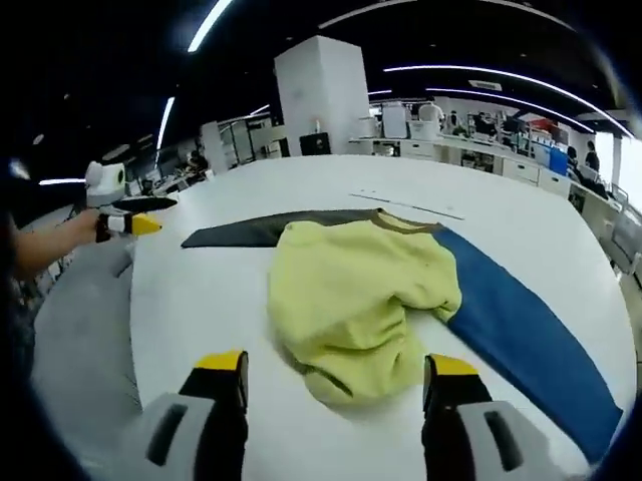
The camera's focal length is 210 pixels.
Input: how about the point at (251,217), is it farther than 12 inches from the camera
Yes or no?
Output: Yes.
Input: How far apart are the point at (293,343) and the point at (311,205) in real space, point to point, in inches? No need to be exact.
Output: 15 inches.
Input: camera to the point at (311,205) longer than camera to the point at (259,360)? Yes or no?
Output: Yes.
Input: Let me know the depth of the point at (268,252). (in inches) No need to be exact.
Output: 13 inches.
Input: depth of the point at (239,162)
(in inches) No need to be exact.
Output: 219 inches.
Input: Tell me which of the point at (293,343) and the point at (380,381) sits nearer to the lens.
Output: The point at (380,381).
